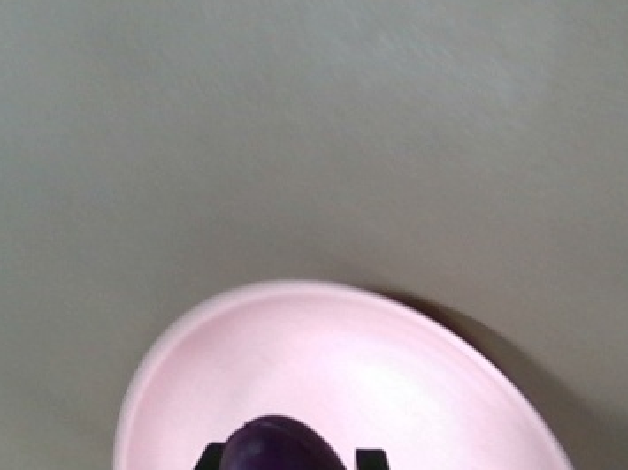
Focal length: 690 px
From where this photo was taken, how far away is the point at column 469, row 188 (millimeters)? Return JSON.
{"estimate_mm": 245}
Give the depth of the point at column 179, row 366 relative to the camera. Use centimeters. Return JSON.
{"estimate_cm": 28.7}
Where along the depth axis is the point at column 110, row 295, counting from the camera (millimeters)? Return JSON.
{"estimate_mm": 321}
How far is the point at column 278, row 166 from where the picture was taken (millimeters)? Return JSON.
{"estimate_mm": 276}
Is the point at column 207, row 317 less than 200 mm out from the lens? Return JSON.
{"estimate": false}
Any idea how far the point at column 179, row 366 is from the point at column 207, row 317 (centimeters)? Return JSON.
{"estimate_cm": 3.0}
